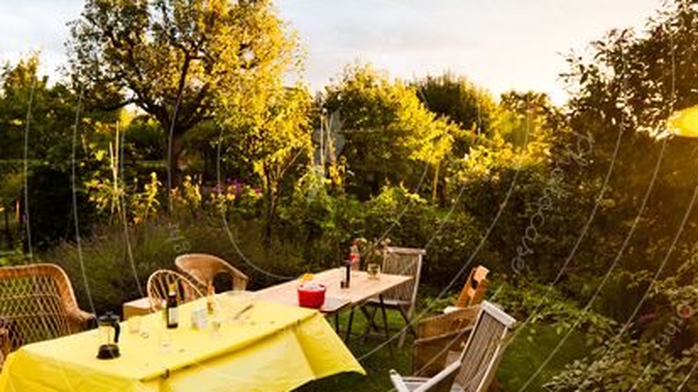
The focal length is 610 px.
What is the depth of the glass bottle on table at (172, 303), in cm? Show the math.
Edge pixels: (172, 283), (171, 329)
True size ≈ 37.5 cm
Size in pixels = √((172 - 171)² + (329 - 283)²) = 46 px
Distance from the camera = focal length · true size / size in pixels = 610 · 37.5 / 46 = 497.3 cm
